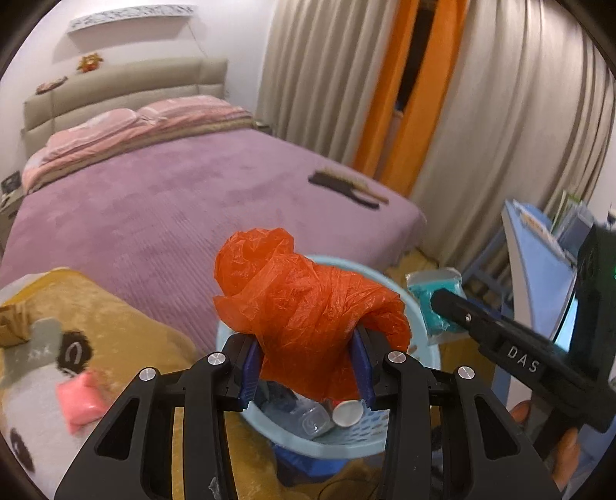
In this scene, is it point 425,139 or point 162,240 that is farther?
point 425,139

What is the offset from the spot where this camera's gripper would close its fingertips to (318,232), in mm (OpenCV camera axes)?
(29, -102, 577)

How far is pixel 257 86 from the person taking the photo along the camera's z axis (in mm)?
2130

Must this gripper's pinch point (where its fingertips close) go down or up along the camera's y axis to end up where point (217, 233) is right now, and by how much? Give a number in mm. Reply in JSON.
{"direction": "up", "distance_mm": 94}

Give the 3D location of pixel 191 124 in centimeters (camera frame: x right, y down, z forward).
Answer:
(-78.0, -87.5, 127.1)

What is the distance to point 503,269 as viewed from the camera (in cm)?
128.4

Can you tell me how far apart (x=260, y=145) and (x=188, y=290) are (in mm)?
1138

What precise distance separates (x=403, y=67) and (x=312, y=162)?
106.1 cm

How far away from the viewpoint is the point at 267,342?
0.324 ft

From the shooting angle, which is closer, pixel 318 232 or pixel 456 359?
pixel 318 232

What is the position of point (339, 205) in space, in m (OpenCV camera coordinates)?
(0.118, -0.189, 0.874)

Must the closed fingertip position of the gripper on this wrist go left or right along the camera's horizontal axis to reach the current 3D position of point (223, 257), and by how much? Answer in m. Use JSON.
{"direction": "left", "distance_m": 0.045}

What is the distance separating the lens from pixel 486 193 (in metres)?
1.178

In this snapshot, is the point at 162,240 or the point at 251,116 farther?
the point at 251,116

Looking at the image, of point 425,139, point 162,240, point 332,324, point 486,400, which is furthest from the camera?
point 425,139

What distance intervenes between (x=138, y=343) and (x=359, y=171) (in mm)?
1889

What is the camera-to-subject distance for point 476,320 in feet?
0.419

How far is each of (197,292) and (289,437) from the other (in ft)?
1.232

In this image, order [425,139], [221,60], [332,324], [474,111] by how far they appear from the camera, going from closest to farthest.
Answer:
1. [332,324]
2. [474,111]
3. [425,139]
4. [221,60]

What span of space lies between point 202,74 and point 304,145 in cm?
122.6

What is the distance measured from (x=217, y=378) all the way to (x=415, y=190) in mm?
1774

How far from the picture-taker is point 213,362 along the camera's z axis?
0.073 meters

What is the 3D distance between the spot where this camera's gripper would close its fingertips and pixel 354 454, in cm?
15.4

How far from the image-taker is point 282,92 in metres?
1.931

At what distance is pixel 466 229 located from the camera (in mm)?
1367

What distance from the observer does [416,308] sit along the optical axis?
1.035ft

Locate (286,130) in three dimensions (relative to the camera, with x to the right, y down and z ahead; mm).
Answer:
(-218, -1223, 2094)
